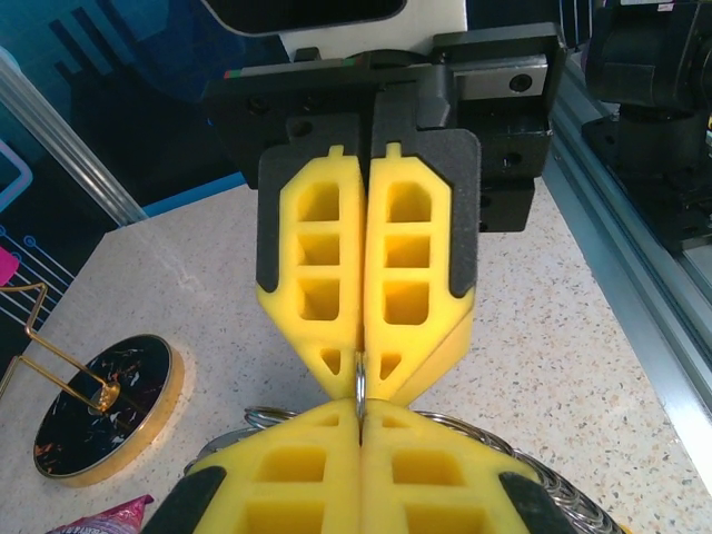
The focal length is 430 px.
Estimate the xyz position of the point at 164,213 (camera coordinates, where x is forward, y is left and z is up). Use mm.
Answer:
(743, 330, 92)

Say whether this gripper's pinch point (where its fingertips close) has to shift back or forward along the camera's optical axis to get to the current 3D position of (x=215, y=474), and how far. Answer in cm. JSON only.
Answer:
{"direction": "back", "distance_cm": 2.9}

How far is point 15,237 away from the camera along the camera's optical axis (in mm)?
626

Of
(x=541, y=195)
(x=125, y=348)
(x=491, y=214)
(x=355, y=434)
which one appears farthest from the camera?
(x=125, y=348)

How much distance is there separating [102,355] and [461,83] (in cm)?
50.1

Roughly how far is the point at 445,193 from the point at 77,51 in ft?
2.471

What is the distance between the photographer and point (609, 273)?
339mm

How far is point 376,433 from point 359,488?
0.047 ft

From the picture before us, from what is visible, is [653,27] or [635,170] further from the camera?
[635,170]

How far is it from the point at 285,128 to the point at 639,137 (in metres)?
0.345

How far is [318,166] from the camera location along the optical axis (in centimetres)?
10.8

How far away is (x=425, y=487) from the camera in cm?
6.1

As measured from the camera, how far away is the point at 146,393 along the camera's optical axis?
411mm

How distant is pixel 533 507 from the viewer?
0.056 m

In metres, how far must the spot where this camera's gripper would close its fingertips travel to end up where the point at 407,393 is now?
0.013

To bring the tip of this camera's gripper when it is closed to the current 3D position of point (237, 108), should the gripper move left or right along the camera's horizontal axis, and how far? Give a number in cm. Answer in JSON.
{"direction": "left", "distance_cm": 3.5}

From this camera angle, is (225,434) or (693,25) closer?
(693,25)

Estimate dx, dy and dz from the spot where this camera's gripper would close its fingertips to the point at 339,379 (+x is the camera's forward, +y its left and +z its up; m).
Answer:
(0.005, 0.005, 0.009)

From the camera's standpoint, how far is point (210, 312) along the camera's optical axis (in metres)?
0.496

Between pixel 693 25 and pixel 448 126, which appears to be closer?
pixel 448 126

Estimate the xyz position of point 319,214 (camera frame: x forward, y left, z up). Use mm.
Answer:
(113, 9, 14)

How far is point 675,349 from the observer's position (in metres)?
0.280

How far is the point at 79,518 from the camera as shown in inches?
14.27

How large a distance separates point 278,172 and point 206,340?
393mm

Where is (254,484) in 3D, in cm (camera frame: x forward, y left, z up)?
(6.2, 1.5, -3.1)

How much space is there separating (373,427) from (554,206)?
38.6 cm

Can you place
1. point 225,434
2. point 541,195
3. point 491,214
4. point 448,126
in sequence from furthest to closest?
point 541,195
point 225,434
point 491,214
point 448,126
